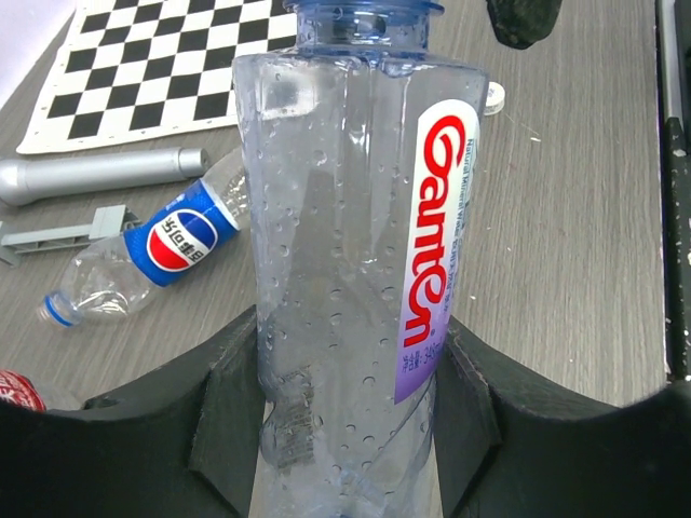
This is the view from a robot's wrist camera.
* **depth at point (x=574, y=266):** 341 mm.
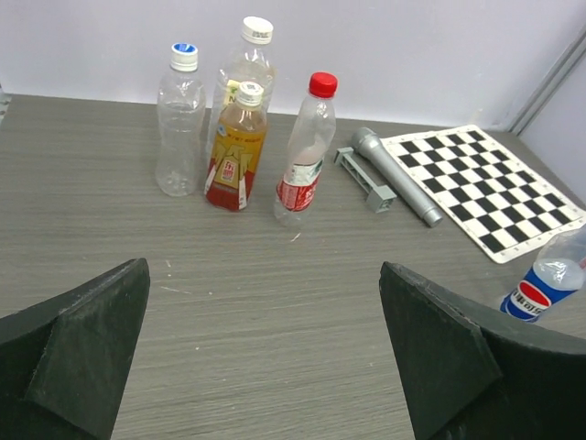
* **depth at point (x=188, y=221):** 548 mm.
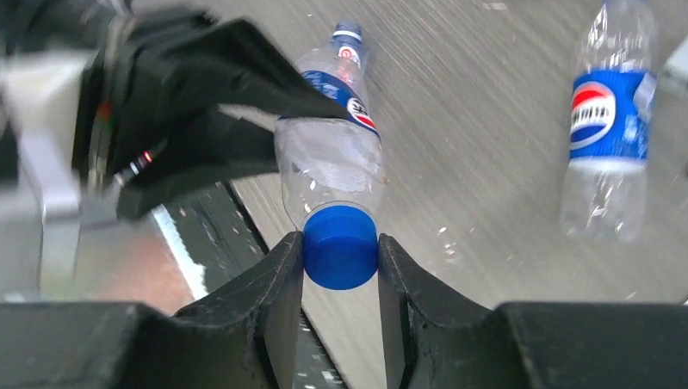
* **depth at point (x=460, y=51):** 396 mm.
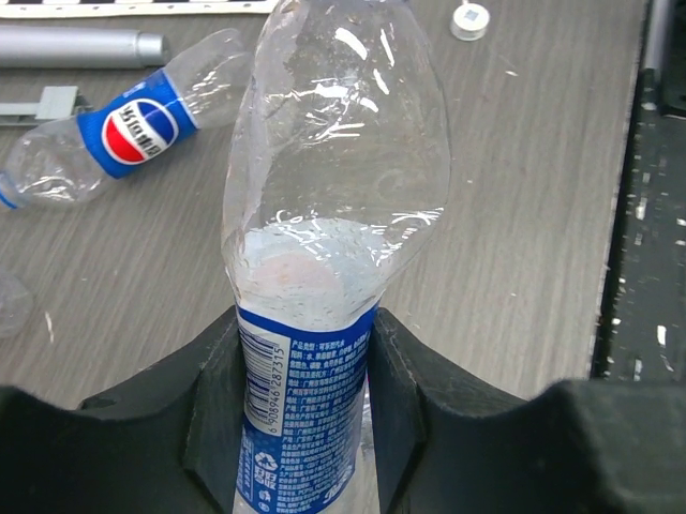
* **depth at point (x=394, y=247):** 113 mm.
